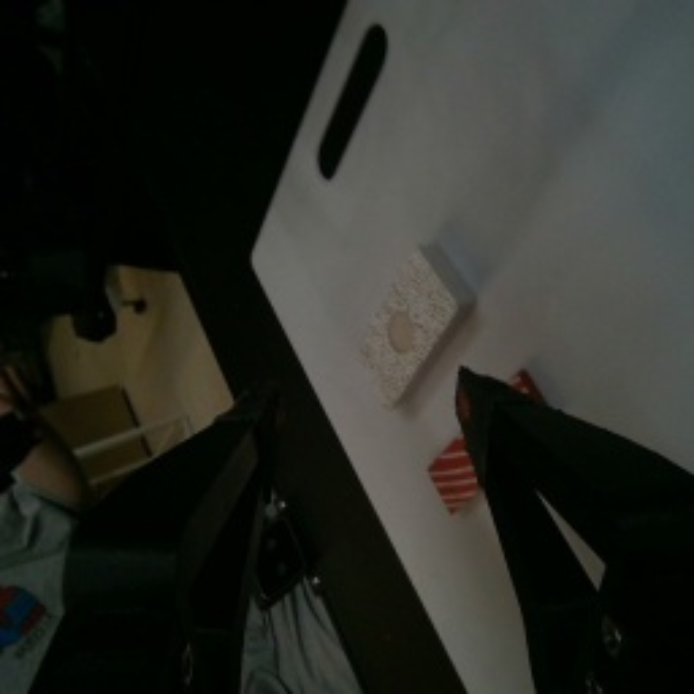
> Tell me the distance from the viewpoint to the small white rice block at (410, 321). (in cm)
Around 25.2 centimeters
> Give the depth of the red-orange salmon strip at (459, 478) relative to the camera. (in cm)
Around 25.8 centimeters
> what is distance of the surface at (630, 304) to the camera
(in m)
Around 0.189 meters
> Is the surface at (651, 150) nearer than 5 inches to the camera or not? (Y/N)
N
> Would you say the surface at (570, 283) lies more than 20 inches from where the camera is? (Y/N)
N
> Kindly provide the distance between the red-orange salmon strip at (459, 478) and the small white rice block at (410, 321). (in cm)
Around 7.8 centimeters
